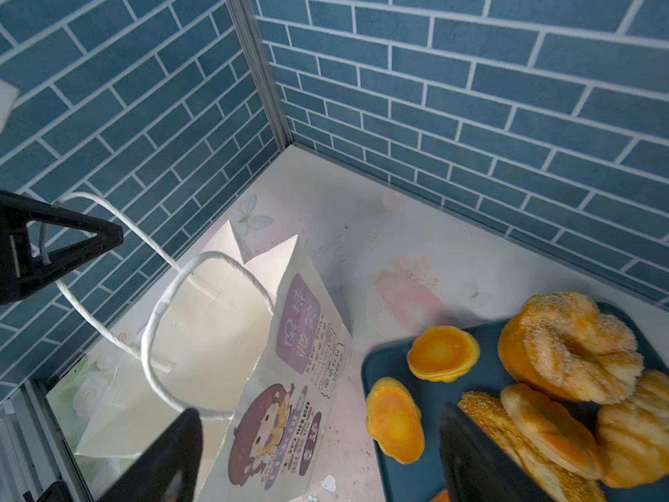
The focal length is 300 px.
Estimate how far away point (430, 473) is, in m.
0.385
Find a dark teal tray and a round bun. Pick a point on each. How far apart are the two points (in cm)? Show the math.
Dark teal tray: at (412, 482), depth: about 38.4 cm
Round bun: at (567, 347), depth: about 35.8 cm
Offset in the image plane: about 24.9 cm
Depth offset = 38.4 - 35.8 = 2.6 cm
Total distance = sqrt(offset in the image plane^2 + depth offset^2) = sqrt(24.9^2 + 2.6^2) = 25.0 cm
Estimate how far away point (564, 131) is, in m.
0.371
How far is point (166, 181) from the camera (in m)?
0.623
